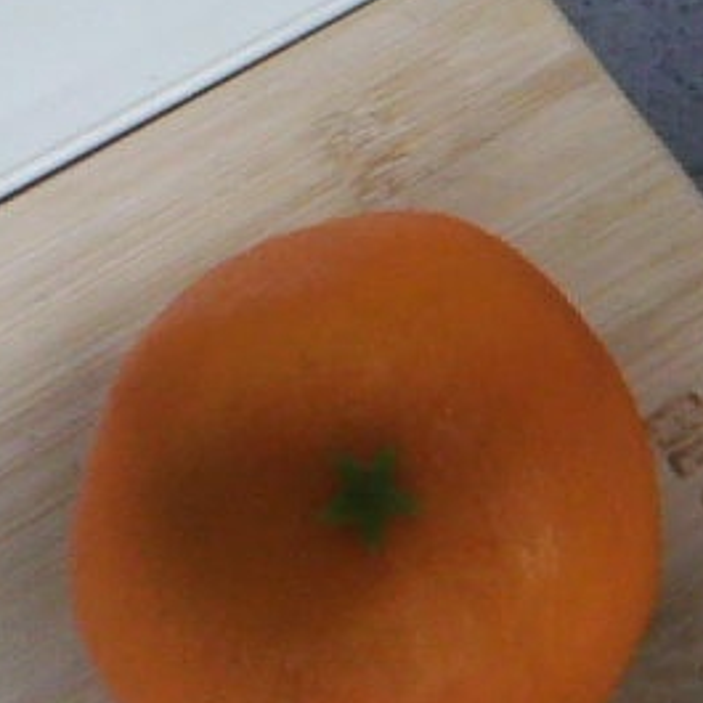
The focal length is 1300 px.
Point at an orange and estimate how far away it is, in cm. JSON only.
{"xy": [367, 521], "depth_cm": 14.1}
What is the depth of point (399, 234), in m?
0.165
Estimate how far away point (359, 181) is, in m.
0.220
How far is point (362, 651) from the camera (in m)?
0.137
